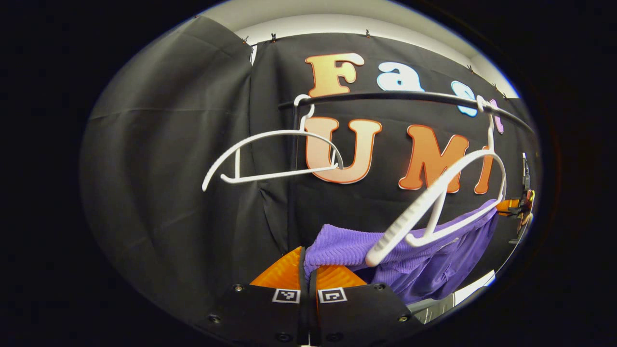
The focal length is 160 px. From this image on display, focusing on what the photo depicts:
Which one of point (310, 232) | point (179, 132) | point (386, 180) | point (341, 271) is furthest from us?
point (310, 232)

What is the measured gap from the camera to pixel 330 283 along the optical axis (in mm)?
76

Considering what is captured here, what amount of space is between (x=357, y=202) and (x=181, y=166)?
2.360ft

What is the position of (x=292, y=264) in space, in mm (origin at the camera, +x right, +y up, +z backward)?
(-11, -77, -99)

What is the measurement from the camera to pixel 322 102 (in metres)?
0.269

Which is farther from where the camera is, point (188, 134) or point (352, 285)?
point (188, 134)

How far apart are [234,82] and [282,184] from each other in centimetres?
64.2

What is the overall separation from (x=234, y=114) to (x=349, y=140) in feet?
1.727

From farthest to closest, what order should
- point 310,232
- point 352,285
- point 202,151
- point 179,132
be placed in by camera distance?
point 310,232, point 202,151, point 179,132, point 352,285

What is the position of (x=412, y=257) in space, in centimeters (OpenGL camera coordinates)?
(10.7, -9.3, -10.7)

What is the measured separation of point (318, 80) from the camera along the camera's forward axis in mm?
578

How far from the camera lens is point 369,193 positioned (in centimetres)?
64.3

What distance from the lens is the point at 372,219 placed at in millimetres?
674

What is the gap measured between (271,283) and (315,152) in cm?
61.3

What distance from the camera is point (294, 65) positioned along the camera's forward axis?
1.966 ft

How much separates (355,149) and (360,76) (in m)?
0.392

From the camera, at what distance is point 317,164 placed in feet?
2.175

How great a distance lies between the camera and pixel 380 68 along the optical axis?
486 millimetres

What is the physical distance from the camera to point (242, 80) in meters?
0.601

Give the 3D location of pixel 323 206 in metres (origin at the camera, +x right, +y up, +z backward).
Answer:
(0.079, -0.170, -0.752)

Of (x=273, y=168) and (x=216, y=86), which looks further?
(x=273, y=168)

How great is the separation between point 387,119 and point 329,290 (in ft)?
2.143

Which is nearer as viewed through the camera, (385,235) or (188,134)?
(385,235)
